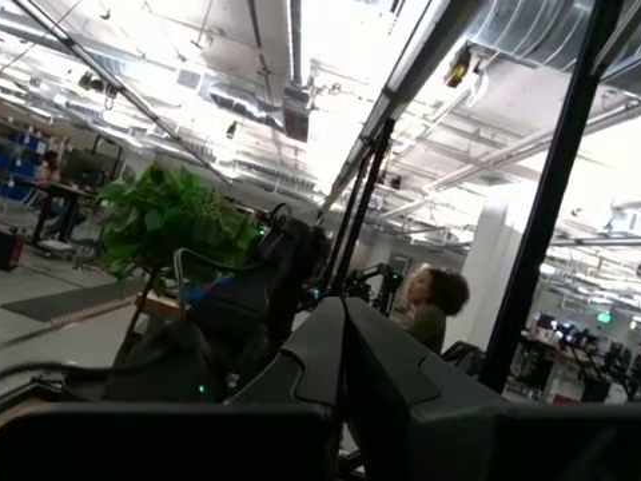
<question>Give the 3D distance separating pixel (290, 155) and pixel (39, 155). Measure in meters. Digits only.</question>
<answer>3.10</answer>
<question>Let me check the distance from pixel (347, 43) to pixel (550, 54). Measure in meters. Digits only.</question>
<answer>1.63</answer>
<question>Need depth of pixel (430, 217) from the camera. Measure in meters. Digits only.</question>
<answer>5.44</answer>
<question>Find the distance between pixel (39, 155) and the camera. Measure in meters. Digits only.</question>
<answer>5.21</answer>
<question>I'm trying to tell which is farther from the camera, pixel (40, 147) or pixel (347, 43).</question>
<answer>pixel (40, 147)</answer>
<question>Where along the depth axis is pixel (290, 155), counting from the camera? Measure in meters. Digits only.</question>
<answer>5.48</answer>
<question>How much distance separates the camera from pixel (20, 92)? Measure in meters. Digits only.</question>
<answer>5.16</answer>
